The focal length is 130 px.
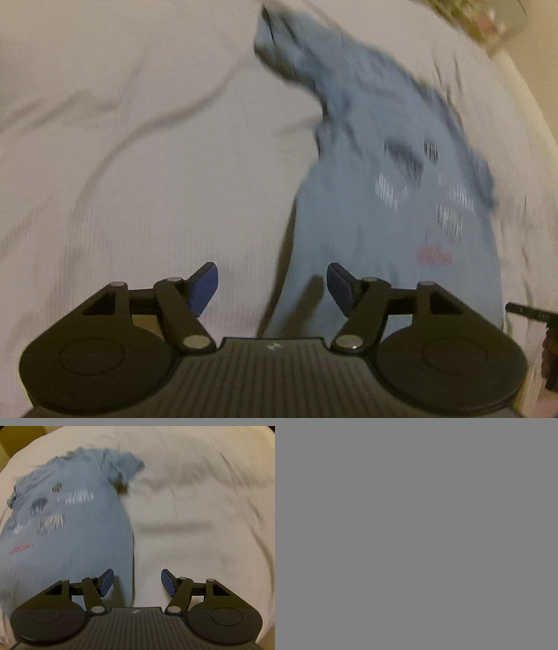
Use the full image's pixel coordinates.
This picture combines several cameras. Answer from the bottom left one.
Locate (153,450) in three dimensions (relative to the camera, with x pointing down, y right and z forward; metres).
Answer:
(-0.232, 0.045, 0.257)

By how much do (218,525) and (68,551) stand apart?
29.5 cm

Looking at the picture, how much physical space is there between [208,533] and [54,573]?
290 mm

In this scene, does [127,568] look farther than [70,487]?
No

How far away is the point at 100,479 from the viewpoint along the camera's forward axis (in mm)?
284

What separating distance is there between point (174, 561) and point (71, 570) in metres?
0.17

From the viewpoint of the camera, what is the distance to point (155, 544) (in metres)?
0.21

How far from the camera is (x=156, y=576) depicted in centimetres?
19.3

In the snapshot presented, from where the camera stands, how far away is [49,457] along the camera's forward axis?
1.272 feet

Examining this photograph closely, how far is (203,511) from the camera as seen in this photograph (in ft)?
0.76

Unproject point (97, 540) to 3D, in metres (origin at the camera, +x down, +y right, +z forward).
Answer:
(-0.007, -0.068, 0.221)

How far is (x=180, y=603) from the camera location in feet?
0.21

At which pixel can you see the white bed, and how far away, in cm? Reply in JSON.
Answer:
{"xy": [197, 512], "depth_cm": 23.1}

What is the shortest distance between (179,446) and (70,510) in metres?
0.31

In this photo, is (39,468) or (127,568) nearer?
(127,568)

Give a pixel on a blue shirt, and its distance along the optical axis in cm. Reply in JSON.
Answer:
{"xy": [72, 532], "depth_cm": 23.2}

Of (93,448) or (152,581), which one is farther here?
(93,448)

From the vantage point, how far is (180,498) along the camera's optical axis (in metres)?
0.24

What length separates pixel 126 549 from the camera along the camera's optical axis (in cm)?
21.3
